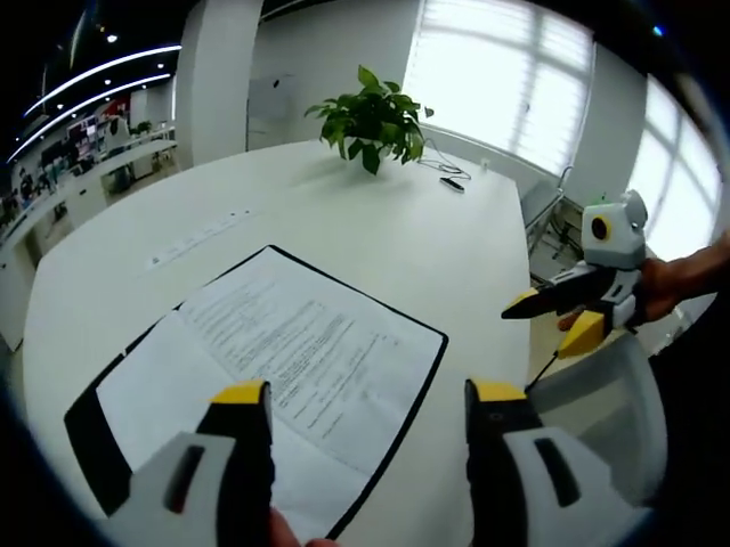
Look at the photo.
Of the point at [435, 245] and the point at [406, 360], which has the smaller depth? The point at [406, 360]
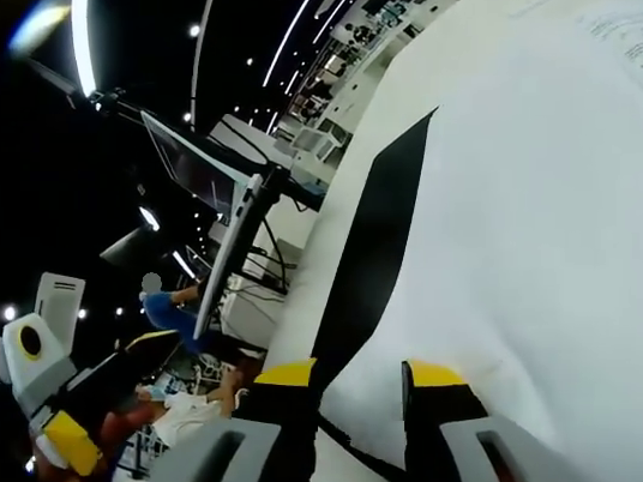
Of the point at [300, 58] and the point at [476, 145], which has the smaller depth? The point at [476, 145]
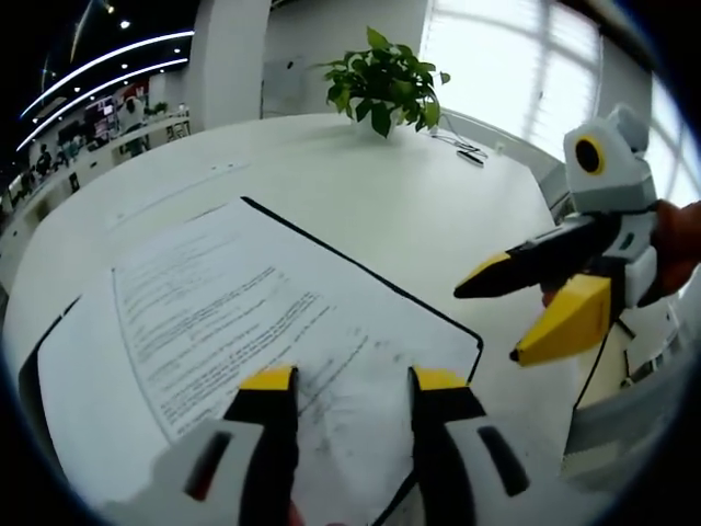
Of the point at [218, 214] and the point at [250, 167], which has the smaller depth? The point at [218, 214]
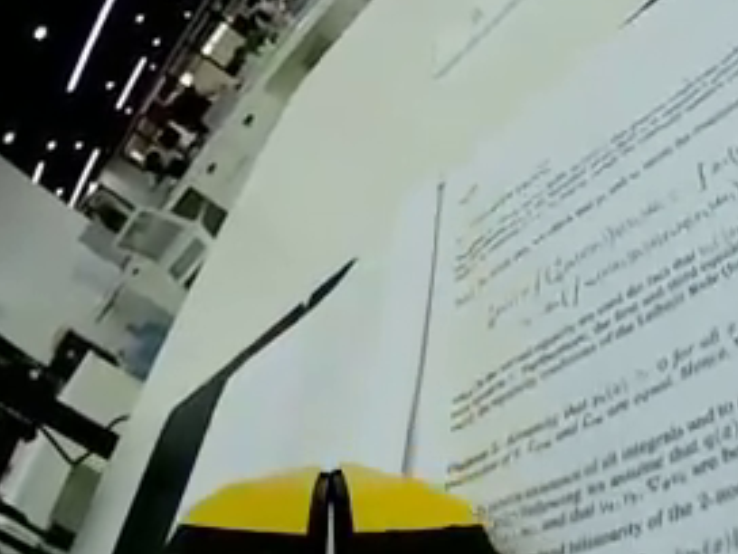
Of the point at [31, 262] and the point at [679, 452], which has the smaller depth? The point at [679, 452]
